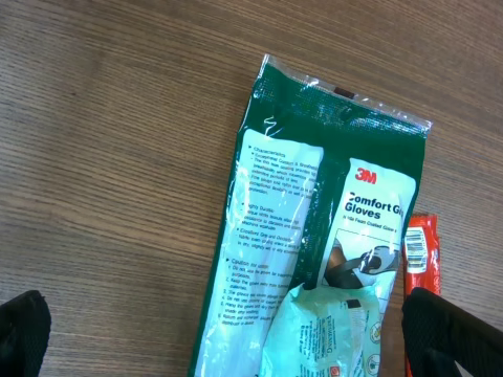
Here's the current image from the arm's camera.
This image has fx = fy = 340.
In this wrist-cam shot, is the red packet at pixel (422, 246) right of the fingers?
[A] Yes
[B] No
[A]
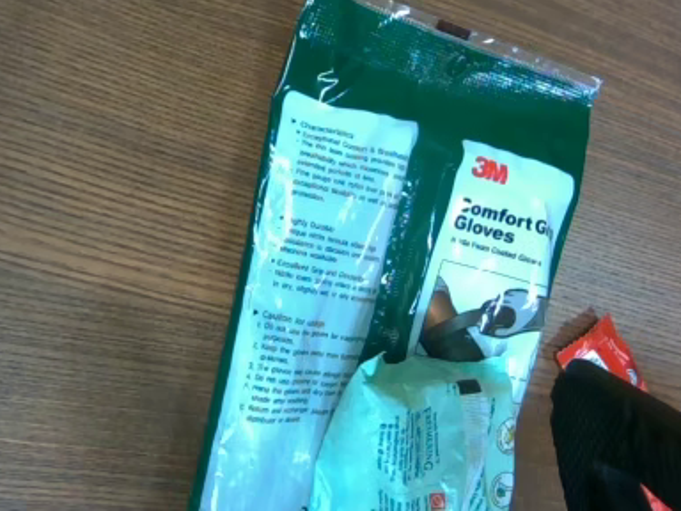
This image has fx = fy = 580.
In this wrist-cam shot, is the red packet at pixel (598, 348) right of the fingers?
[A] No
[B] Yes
[B]
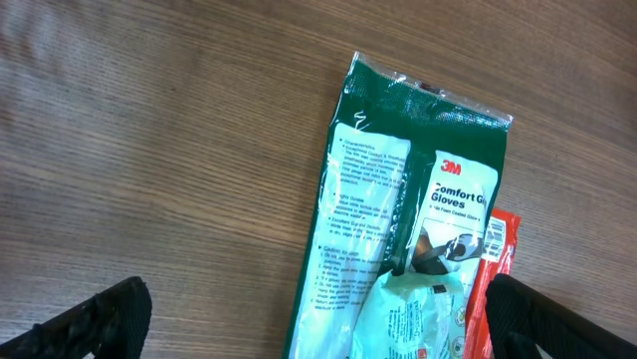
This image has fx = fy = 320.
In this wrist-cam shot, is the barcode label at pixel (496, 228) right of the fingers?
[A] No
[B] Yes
[B]
